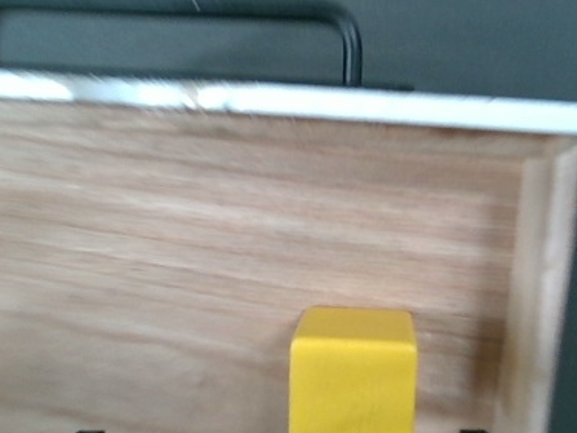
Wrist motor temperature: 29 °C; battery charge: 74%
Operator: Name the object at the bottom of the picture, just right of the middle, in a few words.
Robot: A yellow block.
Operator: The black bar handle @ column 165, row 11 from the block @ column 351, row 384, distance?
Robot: 16.0 cm
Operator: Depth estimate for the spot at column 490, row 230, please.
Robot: 25.5 cm
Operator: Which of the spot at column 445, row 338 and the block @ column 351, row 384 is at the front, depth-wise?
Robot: the block @ column 351, row 384
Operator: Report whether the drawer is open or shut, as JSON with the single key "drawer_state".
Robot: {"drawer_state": "open"}
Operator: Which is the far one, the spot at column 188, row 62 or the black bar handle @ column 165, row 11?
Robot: the spot at column 188, row 62
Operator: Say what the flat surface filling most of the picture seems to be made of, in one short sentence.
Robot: It seems to be made of wood.
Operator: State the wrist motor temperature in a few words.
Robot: 29 °C
